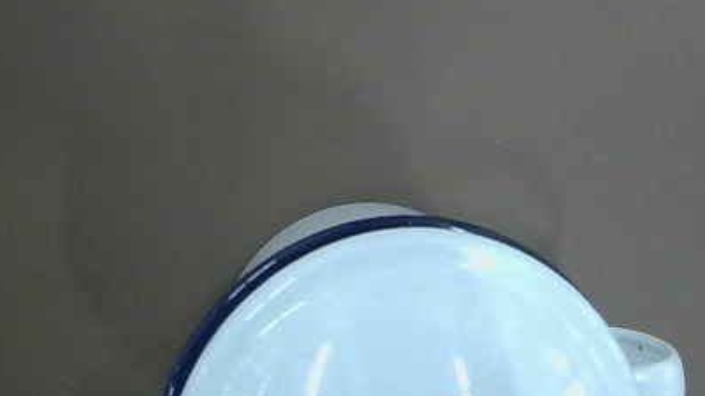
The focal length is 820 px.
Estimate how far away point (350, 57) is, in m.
0.284
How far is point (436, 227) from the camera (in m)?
0.187
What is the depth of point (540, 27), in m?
0.287
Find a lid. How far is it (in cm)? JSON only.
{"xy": [419, 375], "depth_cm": 18.0}
